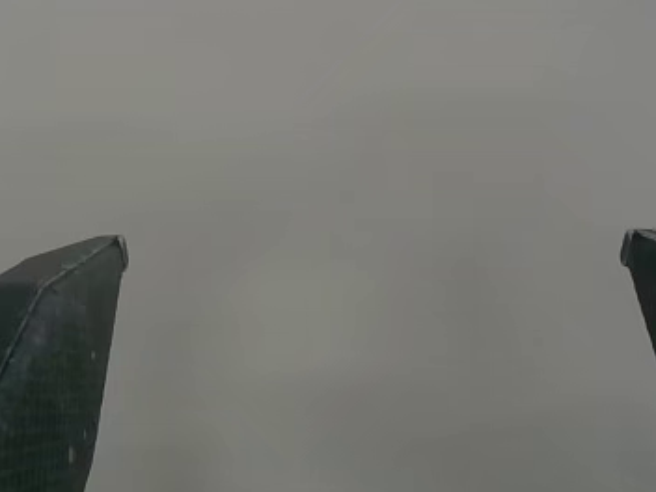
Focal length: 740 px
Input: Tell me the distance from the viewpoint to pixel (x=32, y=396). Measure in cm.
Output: 6.8
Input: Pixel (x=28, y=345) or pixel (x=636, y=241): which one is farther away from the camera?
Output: pixel (x=636, y=241)
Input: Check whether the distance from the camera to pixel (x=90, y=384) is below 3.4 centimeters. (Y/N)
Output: N
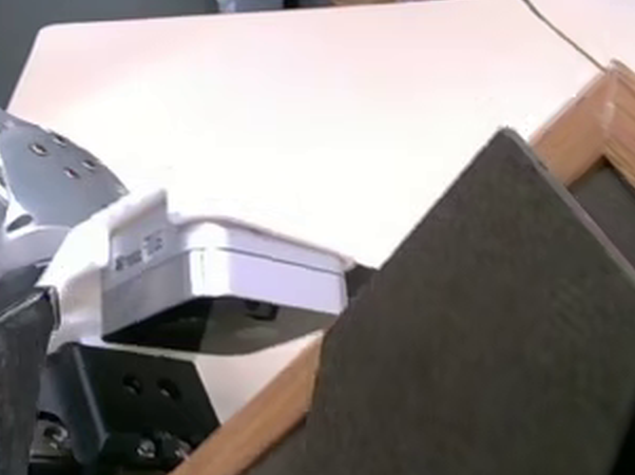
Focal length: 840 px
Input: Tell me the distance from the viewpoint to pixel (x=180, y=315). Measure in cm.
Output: 17.7
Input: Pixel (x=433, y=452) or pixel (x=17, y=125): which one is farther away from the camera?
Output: pixel (x=17, y=125)
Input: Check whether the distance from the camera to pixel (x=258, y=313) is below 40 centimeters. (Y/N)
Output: Y
